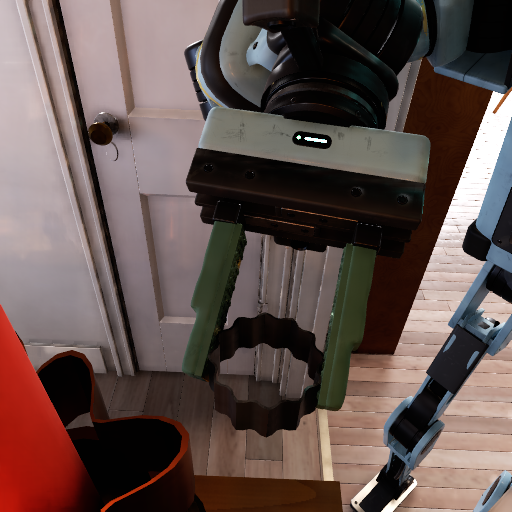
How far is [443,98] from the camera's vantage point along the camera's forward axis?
3.483 feet

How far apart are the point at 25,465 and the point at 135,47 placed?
3.168ft

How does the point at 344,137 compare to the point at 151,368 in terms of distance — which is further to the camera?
the point at 151,368

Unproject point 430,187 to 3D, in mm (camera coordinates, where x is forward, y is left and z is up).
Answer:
(1218, -458, 180)

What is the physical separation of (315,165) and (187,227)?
3.247ft

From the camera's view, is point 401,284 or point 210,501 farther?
point 401,284

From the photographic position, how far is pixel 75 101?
37.96 inches

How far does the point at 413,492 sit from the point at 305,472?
30.9 centimetres

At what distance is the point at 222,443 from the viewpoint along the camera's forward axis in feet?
4.637

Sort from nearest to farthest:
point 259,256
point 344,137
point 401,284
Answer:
point 344,137, point 259,256, point 401,284

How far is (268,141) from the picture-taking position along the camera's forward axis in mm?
226

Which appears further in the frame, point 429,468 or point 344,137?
point 429,468

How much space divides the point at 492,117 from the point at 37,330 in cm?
321.4

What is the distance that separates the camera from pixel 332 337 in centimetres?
20.3

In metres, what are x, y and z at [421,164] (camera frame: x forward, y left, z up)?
(0.215, -0.077, 0.042)

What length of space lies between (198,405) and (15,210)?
0.807m

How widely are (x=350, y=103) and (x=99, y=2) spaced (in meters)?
0.794

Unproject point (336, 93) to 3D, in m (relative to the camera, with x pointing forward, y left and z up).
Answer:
(0.227, -0.039, 0.079)

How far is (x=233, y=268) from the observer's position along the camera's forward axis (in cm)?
22.4

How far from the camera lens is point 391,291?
1.475 m

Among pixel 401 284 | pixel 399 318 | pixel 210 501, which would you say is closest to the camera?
pixel 210 501

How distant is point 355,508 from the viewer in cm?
126.4

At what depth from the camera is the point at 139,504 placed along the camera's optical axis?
0.262 ft
